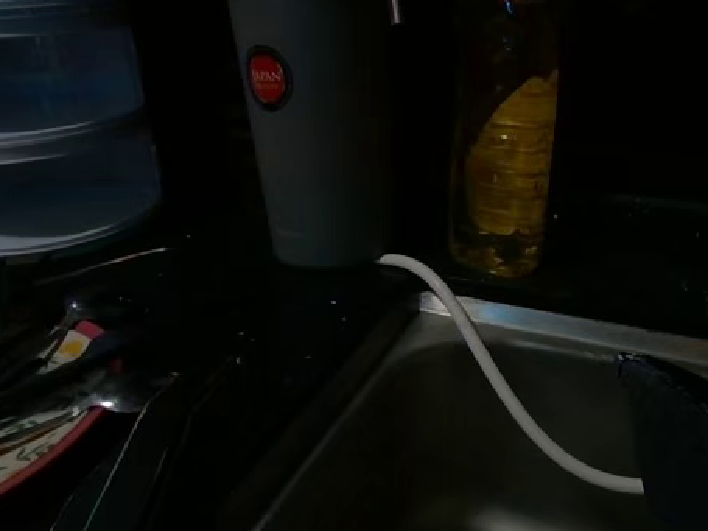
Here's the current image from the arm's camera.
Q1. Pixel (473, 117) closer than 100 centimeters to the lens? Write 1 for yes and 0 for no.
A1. 1

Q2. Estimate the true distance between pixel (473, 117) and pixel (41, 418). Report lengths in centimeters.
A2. 35.7 centimeters

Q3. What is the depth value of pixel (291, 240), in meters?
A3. 0.518 meters

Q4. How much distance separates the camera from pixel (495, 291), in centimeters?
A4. 49.6 centimeters

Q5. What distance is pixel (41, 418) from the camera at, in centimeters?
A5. 35.8 centimeters

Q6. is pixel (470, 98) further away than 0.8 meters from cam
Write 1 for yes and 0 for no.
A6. 0

